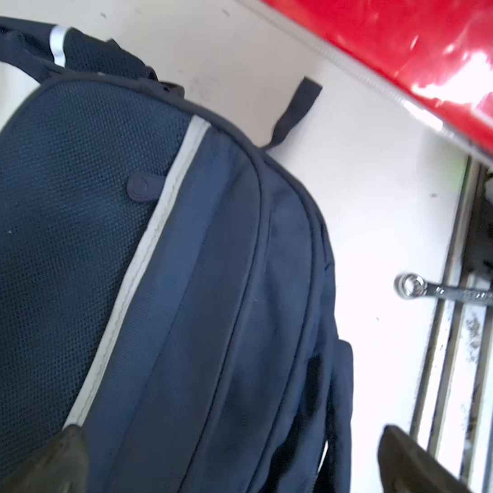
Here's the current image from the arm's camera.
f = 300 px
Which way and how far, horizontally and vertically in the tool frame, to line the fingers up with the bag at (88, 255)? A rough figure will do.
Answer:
7 centimetres to the left; 3 centimetres up.
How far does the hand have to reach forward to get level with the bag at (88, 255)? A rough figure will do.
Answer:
7 centimetres.
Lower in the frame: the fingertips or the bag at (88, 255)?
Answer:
The fingertips.
